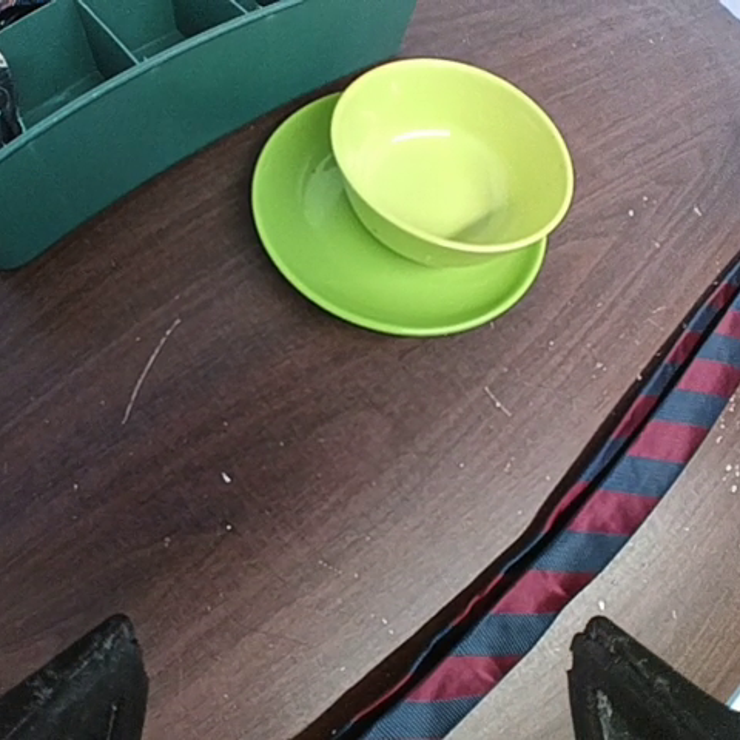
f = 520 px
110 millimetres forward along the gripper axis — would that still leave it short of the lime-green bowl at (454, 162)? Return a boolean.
true
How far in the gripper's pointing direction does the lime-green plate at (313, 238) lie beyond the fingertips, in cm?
roughly 18.8 centimetres
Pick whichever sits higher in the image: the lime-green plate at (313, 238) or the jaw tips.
the lime-green plate at (313, 238)
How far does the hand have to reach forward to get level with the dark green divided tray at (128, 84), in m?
roughly 0.145 metres
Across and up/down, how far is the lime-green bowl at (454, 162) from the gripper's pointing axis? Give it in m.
0.050 metres to the right, 0.089 metres up
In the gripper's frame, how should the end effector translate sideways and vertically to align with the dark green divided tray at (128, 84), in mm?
94 millimetres to the left, 127 millimetres up
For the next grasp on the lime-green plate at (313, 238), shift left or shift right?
left
